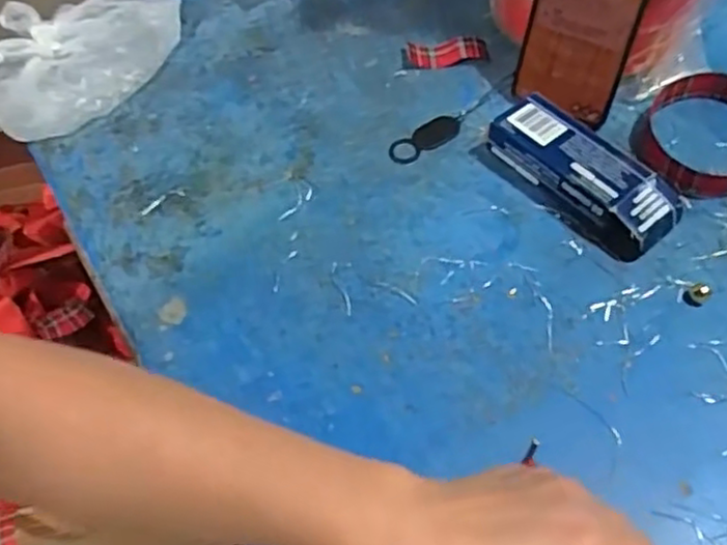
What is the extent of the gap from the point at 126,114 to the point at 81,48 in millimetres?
67

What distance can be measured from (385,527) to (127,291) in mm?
280

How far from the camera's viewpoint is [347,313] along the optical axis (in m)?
0.482

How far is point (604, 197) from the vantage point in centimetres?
47.6

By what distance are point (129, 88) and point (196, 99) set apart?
55 millimetres

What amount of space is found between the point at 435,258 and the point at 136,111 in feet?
0.915

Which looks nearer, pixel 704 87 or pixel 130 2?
pixel 704 87

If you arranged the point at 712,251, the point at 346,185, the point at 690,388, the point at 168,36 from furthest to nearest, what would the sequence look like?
the point at 168,36 > the point at 346,185 > the point at 712,251 > the point at 690,388

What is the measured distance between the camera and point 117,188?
0.552m

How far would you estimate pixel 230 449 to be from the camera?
0.314 m

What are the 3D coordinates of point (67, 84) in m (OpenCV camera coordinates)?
(-0.232, -0.148, 0.591)

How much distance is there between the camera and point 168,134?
1.890 ft

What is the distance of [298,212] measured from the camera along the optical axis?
528 mm

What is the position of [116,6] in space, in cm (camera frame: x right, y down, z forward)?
(-20.4, -22.0, 62.0)

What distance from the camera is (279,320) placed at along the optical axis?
48.3 cm

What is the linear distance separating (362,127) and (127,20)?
21.9 cm

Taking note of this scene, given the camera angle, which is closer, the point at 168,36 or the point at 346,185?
the point at 346,185

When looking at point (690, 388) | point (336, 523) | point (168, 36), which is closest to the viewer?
point (336, 523)

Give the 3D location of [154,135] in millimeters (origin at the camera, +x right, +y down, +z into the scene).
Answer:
(-162, -107, 578)

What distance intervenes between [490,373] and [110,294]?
26.1cm

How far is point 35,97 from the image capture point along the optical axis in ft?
1.908

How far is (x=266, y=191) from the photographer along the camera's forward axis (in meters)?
0.541

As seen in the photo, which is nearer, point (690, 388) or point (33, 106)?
point (690, 388)
